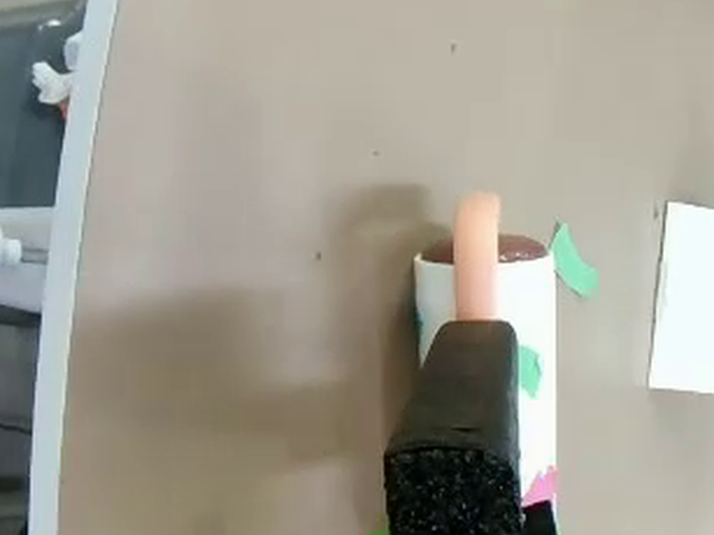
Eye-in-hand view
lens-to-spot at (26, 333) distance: 106.6 cm
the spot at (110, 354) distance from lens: 19.8 cm
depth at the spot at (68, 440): 18.9 cm
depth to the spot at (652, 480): 45.5 cm
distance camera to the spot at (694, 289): 43.6 cm
